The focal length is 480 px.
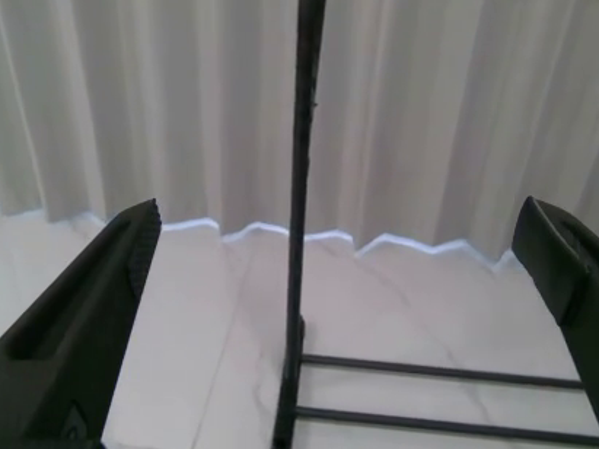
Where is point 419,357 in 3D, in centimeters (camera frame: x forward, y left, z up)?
(108.6, -27.7, -31.0)

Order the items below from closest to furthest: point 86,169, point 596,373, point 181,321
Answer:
point 596,373 → point 181,321 → point 86,169

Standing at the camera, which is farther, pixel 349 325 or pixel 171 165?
pixel 171 165

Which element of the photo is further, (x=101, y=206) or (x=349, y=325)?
(x=101, y=206)

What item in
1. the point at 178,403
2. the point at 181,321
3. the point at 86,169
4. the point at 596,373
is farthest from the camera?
the point at 86,169

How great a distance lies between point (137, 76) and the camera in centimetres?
133.2

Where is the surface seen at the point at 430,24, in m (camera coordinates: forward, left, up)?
(1.200, -0.336, 0.511)

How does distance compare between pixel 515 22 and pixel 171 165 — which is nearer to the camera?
pixel 515 22

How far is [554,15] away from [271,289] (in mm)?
989

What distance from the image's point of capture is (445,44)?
121.7 centimetres

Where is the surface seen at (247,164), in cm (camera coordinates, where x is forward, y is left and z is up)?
(143.0, 15.7, 18.1)

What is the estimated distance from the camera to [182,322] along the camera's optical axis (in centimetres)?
112.7

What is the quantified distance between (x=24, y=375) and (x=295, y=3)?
1222mm

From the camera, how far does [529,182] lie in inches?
53.15

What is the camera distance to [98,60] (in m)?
1.285

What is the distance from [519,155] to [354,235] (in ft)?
1.705

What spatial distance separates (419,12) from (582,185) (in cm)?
66.3

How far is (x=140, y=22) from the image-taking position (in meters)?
1.249

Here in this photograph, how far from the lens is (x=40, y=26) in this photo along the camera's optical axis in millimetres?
1252

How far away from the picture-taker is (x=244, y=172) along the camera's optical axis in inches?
56.58

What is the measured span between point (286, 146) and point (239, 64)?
0.260m

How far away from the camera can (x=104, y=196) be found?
1.442 m

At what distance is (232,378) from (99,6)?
100.2 centimetres
